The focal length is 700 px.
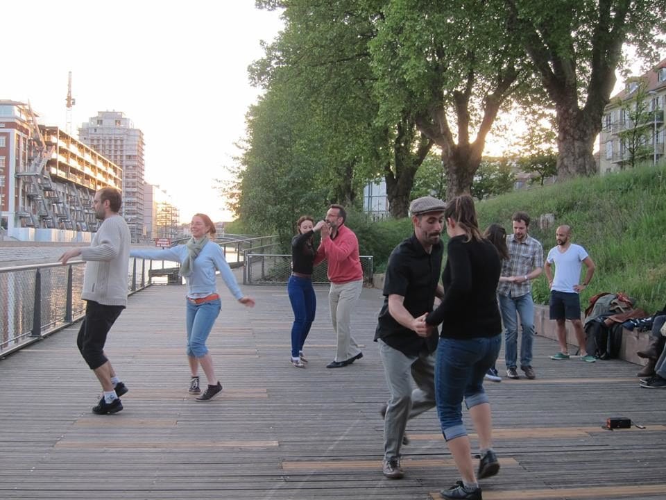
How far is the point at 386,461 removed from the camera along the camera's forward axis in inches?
178

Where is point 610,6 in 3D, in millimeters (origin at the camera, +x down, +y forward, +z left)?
(-7298, 20922, -8339)

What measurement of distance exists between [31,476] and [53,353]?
5.25 meters

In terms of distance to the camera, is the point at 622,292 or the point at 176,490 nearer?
the point at 176,490

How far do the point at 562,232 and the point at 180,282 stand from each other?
18.7 metres

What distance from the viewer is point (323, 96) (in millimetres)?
28562

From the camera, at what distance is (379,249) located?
25.3 m

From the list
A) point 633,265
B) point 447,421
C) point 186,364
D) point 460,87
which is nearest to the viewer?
point 447,421

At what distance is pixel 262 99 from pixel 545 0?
22428 millimetres

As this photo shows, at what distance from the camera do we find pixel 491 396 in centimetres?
707

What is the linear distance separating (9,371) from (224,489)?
4782mm

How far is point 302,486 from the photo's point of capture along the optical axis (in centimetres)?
432

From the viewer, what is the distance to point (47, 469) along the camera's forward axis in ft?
14.9

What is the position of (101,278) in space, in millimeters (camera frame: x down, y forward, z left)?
(245, 5930, 1968)

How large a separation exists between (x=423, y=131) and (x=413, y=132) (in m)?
6.26

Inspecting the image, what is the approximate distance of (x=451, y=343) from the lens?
13.2 feet

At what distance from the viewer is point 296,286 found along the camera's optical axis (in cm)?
852

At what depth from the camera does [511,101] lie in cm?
3244

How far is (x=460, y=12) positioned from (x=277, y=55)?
10506mm

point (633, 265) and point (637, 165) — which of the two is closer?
point (633, 265)

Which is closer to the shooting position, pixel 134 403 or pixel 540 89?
pixel 134 403

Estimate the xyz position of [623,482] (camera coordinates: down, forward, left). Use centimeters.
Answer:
(148, 445, -185)

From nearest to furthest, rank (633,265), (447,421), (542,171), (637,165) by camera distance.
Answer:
(447,421) → (633,265) → (637,165) → (542,171)
